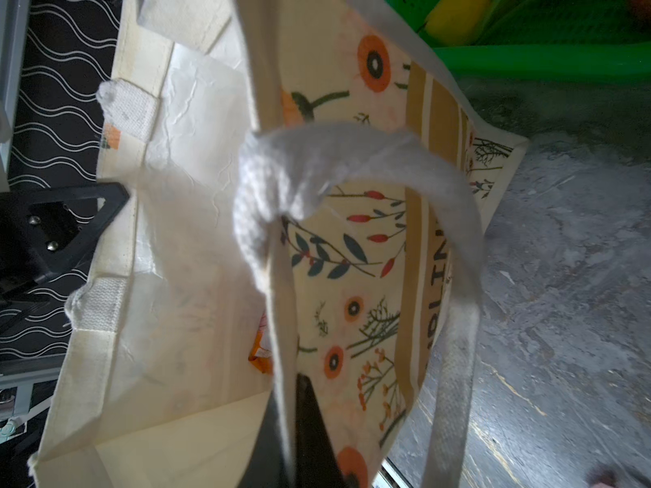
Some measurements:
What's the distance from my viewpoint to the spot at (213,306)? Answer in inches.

About 10.9in

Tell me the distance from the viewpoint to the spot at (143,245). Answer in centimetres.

About 22.1cm

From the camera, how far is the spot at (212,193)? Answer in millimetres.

About 232mm

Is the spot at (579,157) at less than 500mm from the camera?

Yes

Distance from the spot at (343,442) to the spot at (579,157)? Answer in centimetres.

About 30.2cm

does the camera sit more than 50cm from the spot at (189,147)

No

